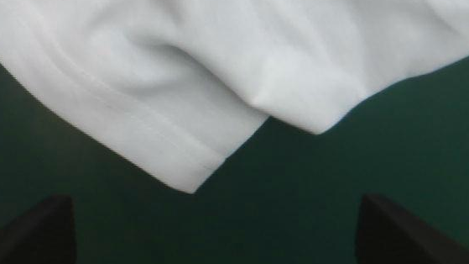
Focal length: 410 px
Does reaching the white cloth at (164,42) mean moving the hand left or right? Left.
In gripper-forward terms, how far away is the white cloth at (164,42) from the tips? Roughly is fine. 46mm.
Work out whether, in its camera frame, the gripper shifts up or down to point straight at the white cloth at (164,42). Up.
